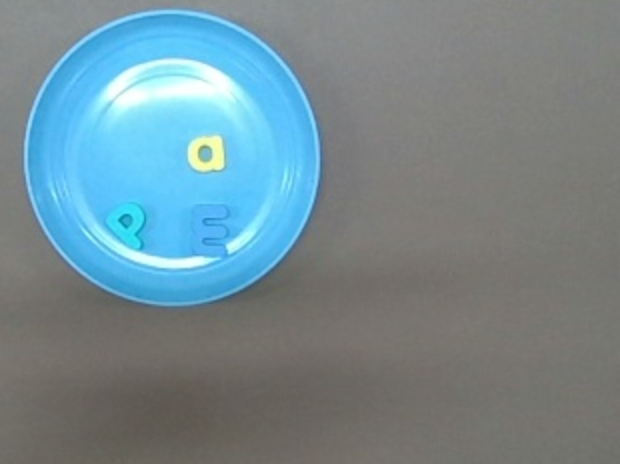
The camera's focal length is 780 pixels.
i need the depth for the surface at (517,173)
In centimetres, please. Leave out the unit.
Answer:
57.0
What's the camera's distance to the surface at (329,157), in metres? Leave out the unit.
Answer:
0.551
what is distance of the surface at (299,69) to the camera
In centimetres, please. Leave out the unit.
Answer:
54.0
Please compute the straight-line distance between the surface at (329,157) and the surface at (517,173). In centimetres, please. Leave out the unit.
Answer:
13.4
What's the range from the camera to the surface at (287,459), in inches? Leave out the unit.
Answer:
22.7
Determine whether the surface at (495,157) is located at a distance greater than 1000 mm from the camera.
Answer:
No
